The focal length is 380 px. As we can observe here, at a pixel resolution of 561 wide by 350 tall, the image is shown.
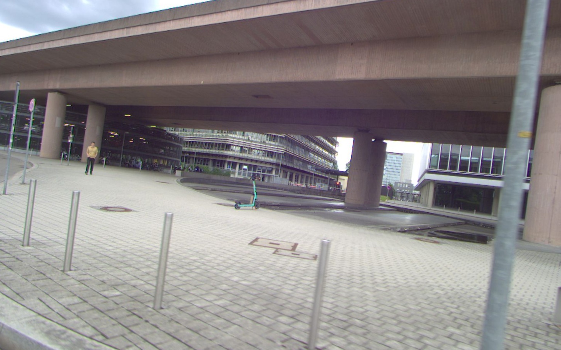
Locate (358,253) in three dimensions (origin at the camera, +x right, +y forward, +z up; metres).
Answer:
(1.68, 8.07, -1.63)

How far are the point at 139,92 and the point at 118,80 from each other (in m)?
2.14

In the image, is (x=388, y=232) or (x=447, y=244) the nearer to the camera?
(x=447, y=244)

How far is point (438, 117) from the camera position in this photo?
3468 centimetres

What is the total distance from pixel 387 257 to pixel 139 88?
3357 cm

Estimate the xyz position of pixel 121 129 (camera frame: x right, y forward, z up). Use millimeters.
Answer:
(-23314, 56532, 6442)

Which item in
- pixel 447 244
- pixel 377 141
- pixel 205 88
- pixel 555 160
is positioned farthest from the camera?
pixel 377 141

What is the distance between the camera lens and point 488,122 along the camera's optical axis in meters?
32.4

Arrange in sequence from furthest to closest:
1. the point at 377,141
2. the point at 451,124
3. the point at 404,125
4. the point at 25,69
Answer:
the point at 25,69, the point at 377,141, the point at 404,125, the point at 451,124

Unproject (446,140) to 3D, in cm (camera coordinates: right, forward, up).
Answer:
(1700, 3832, 341)

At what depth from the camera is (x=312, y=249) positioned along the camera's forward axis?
25.8 feet

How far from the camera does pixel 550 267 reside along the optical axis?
10222 millimetres

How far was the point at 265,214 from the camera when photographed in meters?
13.7

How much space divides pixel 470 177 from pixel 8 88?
226 feet

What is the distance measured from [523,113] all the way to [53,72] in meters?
52.0

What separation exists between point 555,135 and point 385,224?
29.8 ft

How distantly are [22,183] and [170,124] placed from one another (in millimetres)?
49435

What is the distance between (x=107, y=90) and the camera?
39.9 metres

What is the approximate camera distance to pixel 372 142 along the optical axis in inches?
1546

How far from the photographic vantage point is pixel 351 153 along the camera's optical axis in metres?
39.5

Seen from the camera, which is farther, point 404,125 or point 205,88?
point 404,125

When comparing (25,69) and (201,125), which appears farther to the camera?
(201,125)

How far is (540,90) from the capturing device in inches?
120
